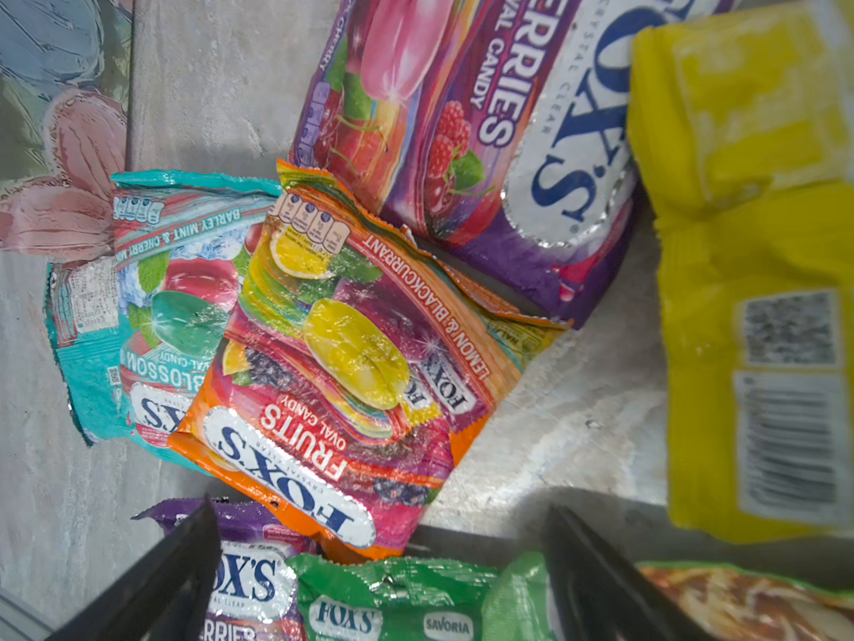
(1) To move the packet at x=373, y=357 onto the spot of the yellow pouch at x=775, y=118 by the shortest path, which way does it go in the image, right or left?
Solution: Right
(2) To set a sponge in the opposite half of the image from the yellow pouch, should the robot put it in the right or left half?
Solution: Left
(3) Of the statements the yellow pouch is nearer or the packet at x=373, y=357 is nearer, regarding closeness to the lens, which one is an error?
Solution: The packet is nearer
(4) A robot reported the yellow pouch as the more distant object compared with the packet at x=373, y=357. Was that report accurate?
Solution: No
